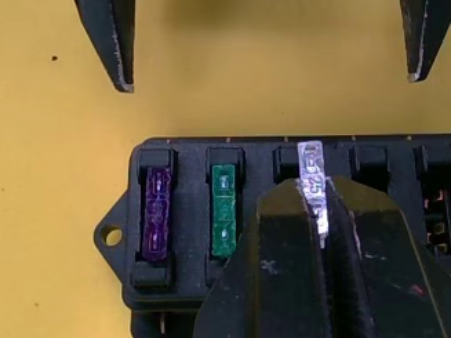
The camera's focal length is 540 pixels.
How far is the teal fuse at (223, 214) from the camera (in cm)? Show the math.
Actual size ≈ 2.0 cm
Edges: (223, 164), (223, 257)
Size in pixels = 257 − 164 = 93 px
Distance from the camera = focal length × actual size ÷ size in pixels = 540 × 2.0 ÷ 93 = 11.6 cm
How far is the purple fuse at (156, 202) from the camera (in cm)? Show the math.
Actual size ≈ 2.0 cm
Edges: (154, 261), (158, 169)
Size in pixels = √((158 − 154)² + (261 − 169)²) = 92 px
Distance from the camera = focal length × actual size ÷ size in pixels = 540 × 2.0 ÷ 92 = 11.7 cm
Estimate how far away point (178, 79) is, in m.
0.158
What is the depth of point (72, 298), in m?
0.138
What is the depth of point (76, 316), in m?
0.136
